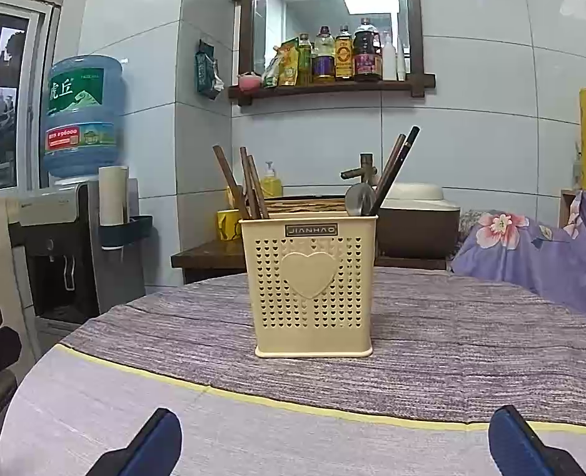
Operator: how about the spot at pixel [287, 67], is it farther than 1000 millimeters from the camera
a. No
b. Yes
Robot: b. Yes
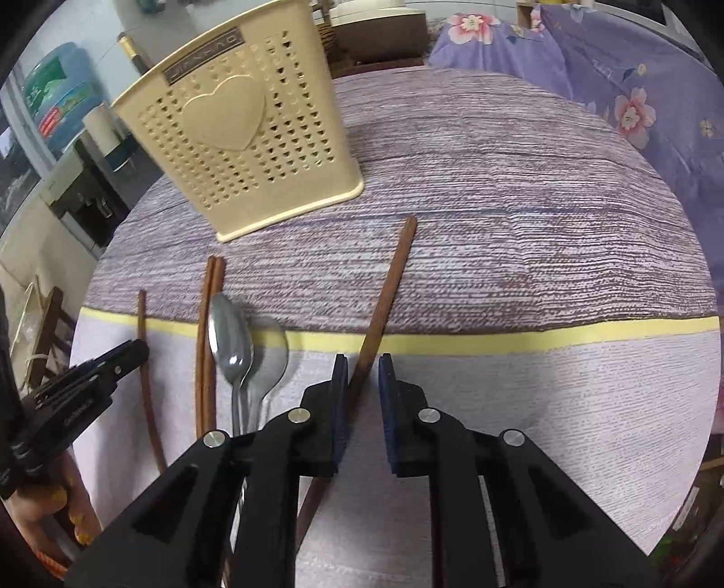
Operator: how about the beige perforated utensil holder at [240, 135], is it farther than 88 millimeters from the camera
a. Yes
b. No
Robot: a. Yes
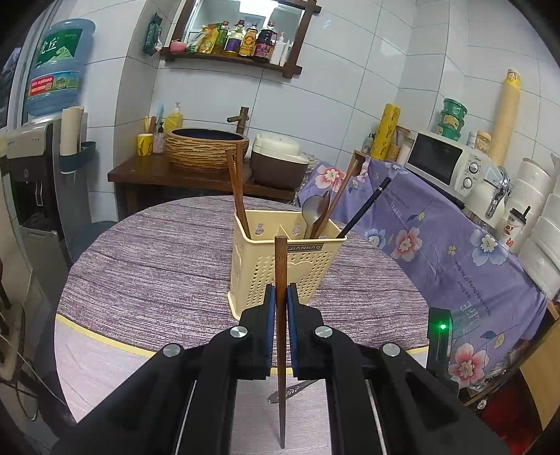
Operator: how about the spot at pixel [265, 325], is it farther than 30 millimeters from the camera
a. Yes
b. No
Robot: a. Yes
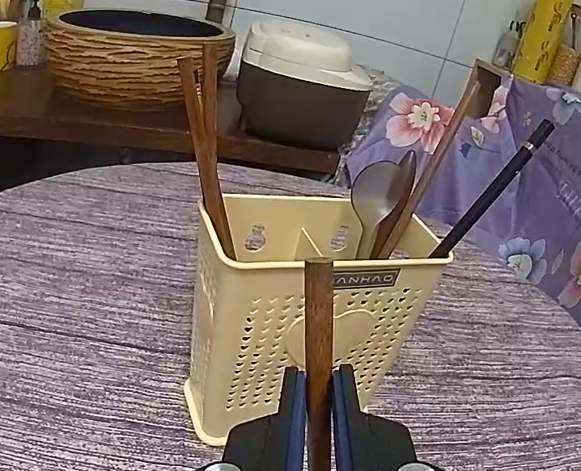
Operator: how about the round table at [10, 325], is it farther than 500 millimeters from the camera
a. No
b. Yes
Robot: a. No
